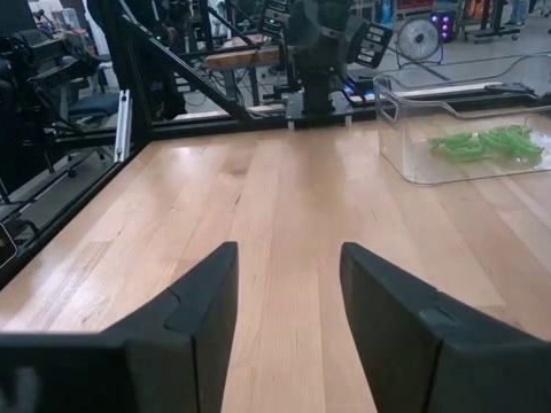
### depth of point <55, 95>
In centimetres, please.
Around 79.3 centimetres.

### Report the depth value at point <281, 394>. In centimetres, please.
Maybe 24.5 centimetres.

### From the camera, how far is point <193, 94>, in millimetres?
About 846 millimetres.

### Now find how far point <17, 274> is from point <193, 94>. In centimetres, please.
Straight line: 56.8 centimetres.

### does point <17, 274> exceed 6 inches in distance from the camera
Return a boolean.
True

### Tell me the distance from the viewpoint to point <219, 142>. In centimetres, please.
71.9 centimetres.

